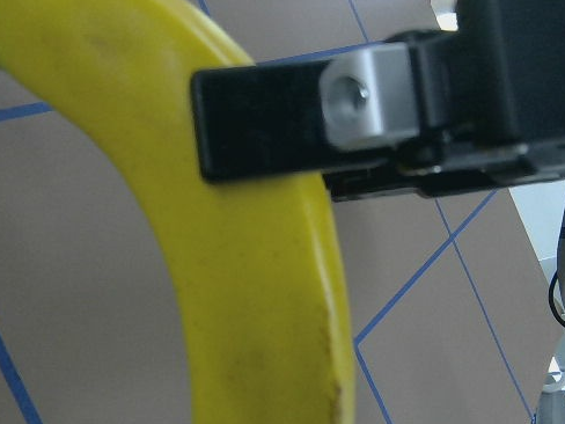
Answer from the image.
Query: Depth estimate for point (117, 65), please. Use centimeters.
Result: 11.4 cm
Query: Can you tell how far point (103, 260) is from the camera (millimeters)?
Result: 495 mm
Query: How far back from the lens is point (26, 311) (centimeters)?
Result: 43.3 cm
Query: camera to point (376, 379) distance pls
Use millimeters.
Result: 740 mm
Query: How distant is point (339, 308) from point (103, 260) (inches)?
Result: 16.5 in
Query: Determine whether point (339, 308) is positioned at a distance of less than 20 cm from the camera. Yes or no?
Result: yes
